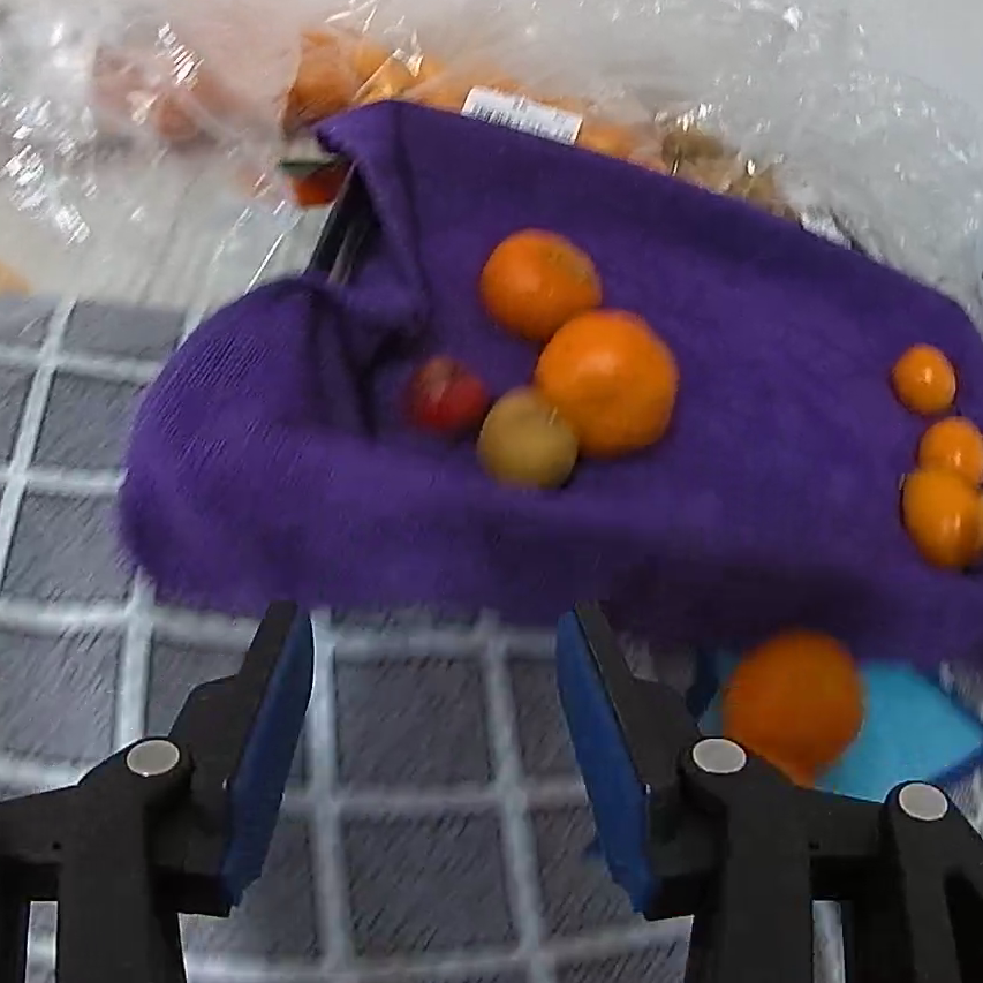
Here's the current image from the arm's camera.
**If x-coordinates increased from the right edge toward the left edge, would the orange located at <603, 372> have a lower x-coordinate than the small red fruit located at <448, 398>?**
Yes.

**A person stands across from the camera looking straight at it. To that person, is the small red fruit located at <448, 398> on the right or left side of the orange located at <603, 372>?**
Right.

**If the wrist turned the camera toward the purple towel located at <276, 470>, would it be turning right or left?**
Left.

